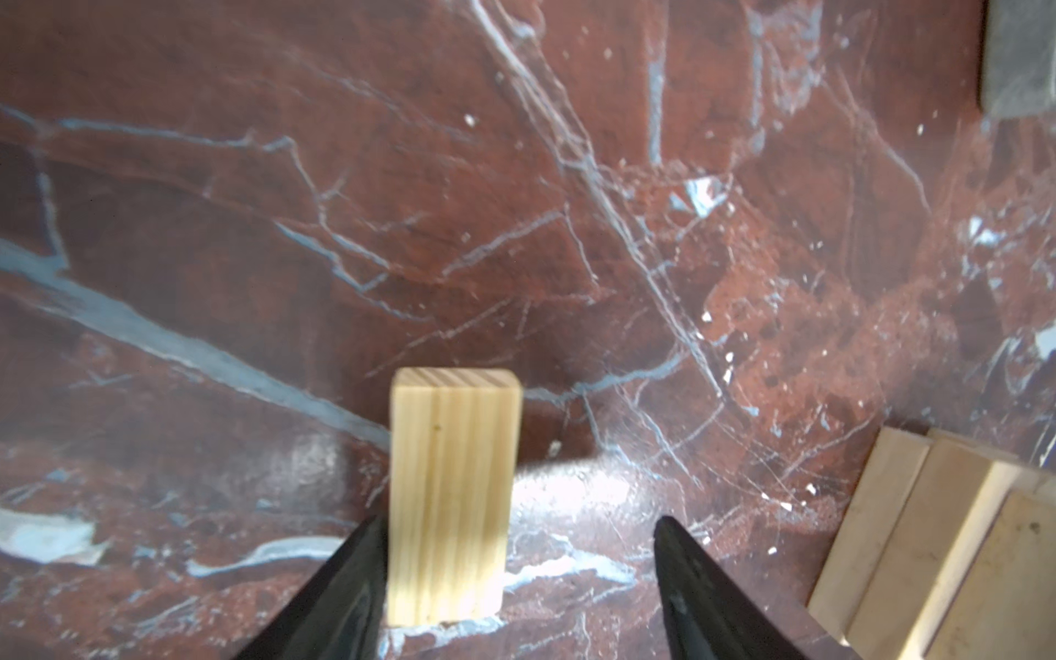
For an observer opposite the camera and looking at it, does the pale wood block @ <900, 450> appear to the left of the stray pale block @ <456, 408>?
[A] yes
[B] no

A

In the camera's image, would moving the pale wood block @ <900, 450> straight to the left head it toward the stray pale block @ <456, 408>?
[A] yes
[B] no

A

With only the camera's flash as light, would the stray pale block @ <456, 408> receive less flash light than the pale wood block @ <900, 450>?
[A] no
[B] yes

A

